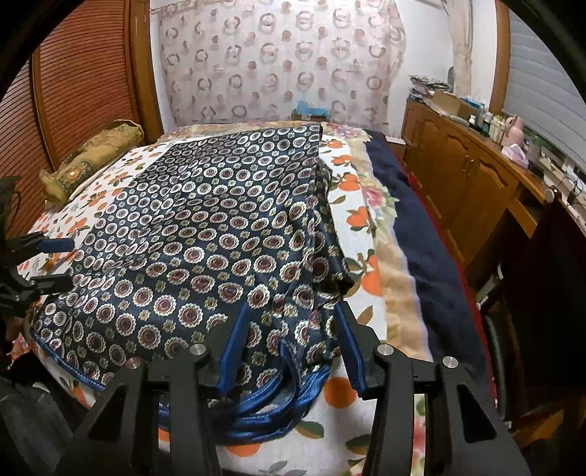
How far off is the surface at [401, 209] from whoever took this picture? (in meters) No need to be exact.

Approx. 0.7 m.

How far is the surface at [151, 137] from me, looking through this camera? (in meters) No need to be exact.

Approx. 1.2 m.

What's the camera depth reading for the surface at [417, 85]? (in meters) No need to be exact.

Approx. 1.4 m.

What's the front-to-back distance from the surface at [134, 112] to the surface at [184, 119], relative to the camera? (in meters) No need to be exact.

Approx. 0.9 m.

